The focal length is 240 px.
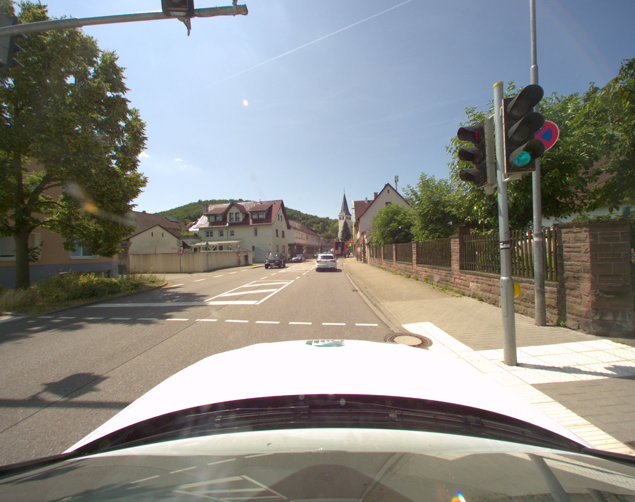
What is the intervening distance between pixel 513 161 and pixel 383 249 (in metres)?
15.8

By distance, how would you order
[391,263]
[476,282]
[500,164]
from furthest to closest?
[391,263] > [476,282] > [500,164]

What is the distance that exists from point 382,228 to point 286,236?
33238mm

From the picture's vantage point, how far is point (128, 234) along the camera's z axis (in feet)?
39.5

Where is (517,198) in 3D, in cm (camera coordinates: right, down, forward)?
(453, -117, 551)

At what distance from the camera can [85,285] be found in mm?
8358

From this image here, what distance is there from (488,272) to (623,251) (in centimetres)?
273

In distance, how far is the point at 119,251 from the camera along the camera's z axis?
42.4 ft

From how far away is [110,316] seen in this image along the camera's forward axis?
602 centimetres

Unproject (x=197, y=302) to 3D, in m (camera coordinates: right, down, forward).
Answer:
(-3.94, 1.65, 7.51)

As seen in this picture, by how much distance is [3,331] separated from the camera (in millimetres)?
4887

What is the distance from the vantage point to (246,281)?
13.7m

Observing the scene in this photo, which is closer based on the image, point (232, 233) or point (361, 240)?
point (361, 240)

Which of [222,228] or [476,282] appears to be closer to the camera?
[476,282]

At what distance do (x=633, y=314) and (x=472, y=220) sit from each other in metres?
4.27

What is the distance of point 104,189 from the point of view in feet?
29.1

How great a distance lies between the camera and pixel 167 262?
2457 cm

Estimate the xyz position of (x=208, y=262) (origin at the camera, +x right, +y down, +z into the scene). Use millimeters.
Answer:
(-11887, 1318, 24869)

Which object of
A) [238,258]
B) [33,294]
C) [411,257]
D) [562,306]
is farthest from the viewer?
[238,258]

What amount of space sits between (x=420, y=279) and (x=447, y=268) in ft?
8.11

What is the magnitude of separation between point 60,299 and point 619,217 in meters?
14.0

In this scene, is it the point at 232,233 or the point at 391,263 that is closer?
the point at 391,263

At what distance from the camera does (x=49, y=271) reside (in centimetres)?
1351
